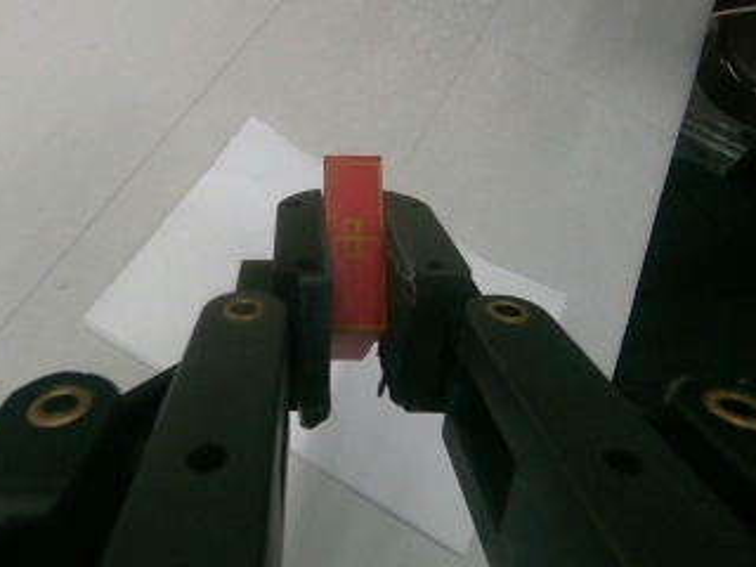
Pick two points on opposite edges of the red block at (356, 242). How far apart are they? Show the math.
Real size ≈ 4.3 cm
Edge pixels: (351, 158), (363, 358)
Apparent size = √((363 − 351)² + (358 − 158)²) = 200 px
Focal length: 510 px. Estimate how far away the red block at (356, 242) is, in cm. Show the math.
Depth = focal length × real size ÷ apparent size = 510 × 4.3 ÷ 200 = 11.0 cm
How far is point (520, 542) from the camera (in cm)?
6.3
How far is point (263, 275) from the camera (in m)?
0.094
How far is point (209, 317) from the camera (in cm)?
7.8
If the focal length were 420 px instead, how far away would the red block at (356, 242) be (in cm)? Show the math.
Depth = focal length × real size ÷ apparent size = 420 × 4.3 ÷ 200 = 9.0 cm
